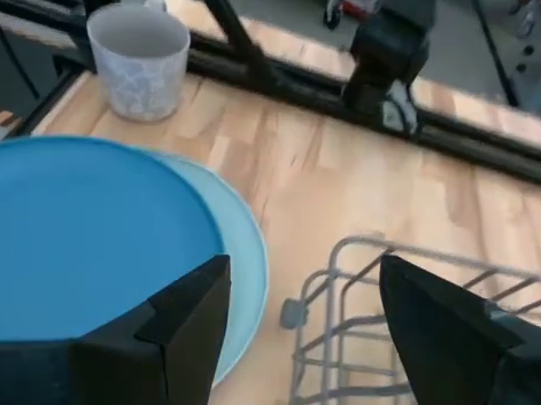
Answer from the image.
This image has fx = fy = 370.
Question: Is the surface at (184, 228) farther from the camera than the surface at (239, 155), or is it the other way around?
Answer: The surface at (239, 155)

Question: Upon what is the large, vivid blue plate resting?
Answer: A paler blue plate

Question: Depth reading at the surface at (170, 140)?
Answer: 43.9 centimetres

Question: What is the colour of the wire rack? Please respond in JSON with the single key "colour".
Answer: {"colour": "grey"}

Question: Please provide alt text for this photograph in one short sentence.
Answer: A robot gripper is positioned above a wooden surface holding stacked blue plates, a cup and a wire rack.

